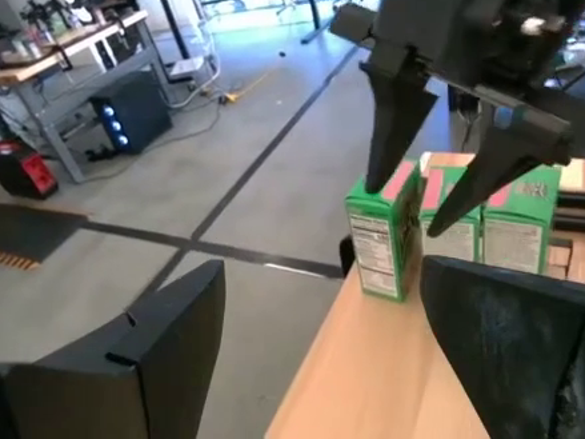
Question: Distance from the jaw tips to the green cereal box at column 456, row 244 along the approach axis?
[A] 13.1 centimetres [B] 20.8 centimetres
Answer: [B] 20.8 centimetres

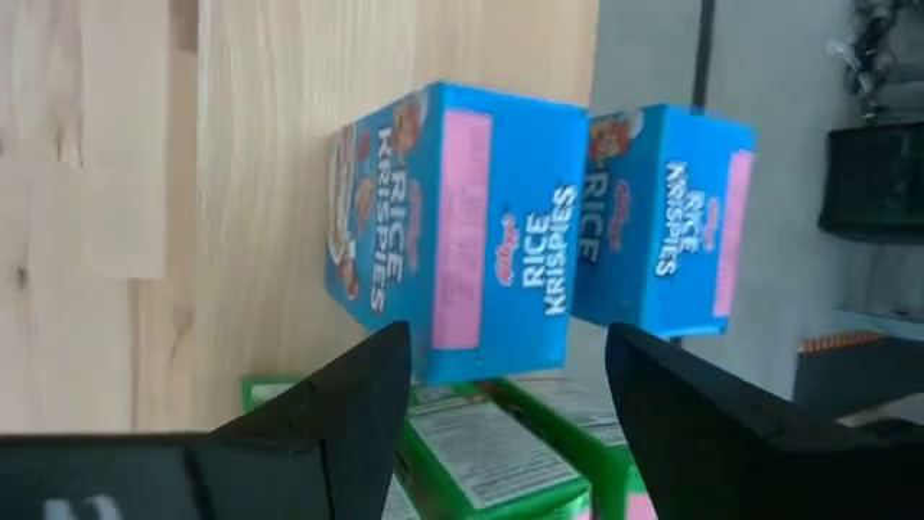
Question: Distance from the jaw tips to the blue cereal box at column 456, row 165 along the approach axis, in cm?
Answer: 1.0 centimetres.

